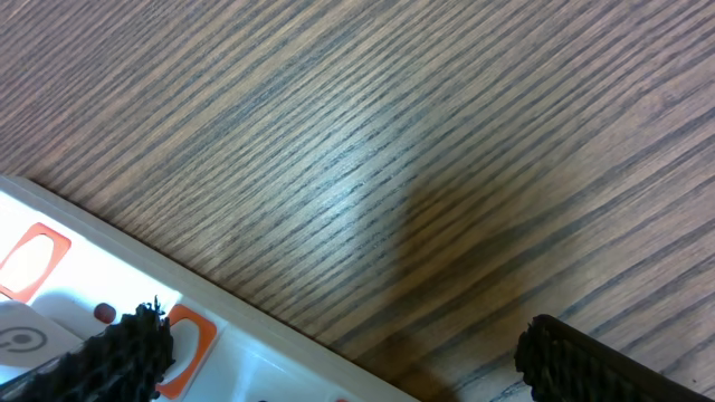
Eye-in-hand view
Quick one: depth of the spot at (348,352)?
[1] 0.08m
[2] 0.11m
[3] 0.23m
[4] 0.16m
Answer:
2
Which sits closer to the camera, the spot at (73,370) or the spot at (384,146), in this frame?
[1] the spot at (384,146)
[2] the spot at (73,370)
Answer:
2
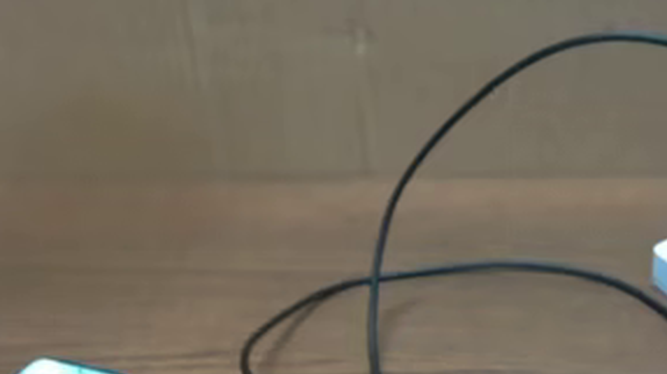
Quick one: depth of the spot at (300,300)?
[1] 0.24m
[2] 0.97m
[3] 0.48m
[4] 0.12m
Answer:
3
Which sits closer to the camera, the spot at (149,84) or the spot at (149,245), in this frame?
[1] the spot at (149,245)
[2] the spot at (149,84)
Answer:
1
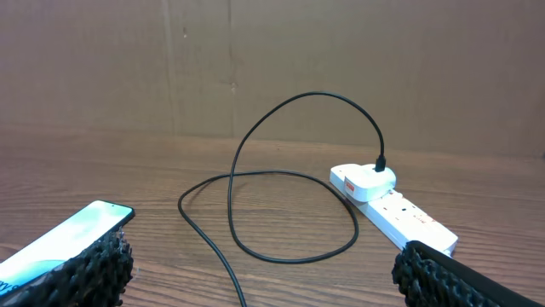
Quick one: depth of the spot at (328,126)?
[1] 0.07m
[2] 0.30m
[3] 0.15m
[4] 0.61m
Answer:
4
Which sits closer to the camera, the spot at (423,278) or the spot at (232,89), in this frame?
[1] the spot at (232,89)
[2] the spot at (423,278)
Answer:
2
